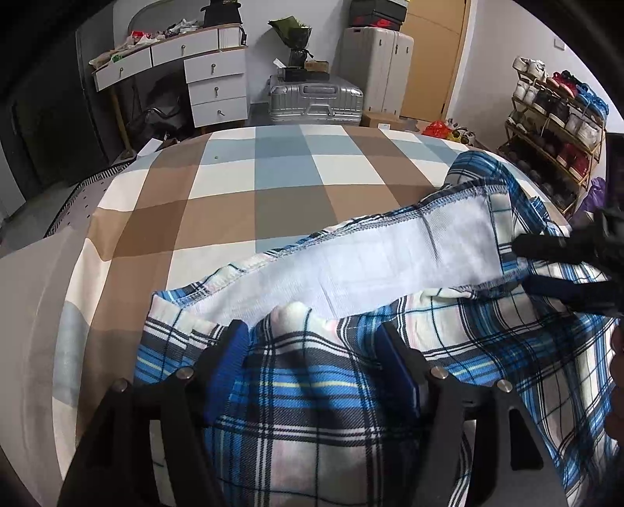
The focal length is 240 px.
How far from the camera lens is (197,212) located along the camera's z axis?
0.18 m

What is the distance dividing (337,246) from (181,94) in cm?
148.9

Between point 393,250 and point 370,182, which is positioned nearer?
point 393,250

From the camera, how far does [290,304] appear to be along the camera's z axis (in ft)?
0.38

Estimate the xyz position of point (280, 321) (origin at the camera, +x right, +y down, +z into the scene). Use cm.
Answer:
(-1.4, 2.5, 11.1)

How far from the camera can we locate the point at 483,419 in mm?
53

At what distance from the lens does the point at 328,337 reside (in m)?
0.11

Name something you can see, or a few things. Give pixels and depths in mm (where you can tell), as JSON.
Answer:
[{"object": "shoe rack", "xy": [553, 117]}, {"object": "grey cushion", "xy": [35, 311]}, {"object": "silver suitcase", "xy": [316, 97], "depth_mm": 935}, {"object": "blue plaid garment", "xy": [507, 351], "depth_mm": 108}, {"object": "checked bed", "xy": [272, 176], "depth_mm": 217}]

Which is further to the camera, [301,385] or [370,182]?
[370,182]

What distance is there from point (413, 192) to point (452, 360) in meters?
0.17

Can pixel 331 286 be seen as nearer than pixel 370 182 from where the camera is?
Yes

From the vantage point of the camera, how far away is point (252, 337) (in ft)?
0.38

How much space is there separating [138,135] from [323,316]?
64.45 inches

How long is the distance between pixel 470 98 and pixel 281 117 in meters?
1.69

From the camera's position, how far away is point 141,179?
0.21 meters

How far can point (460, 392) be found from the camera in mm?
61

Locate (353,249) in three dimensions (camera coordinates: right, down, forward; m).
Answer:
(0.027, -0.012, 0.152)

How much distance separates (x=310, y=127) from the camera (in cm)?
30.3
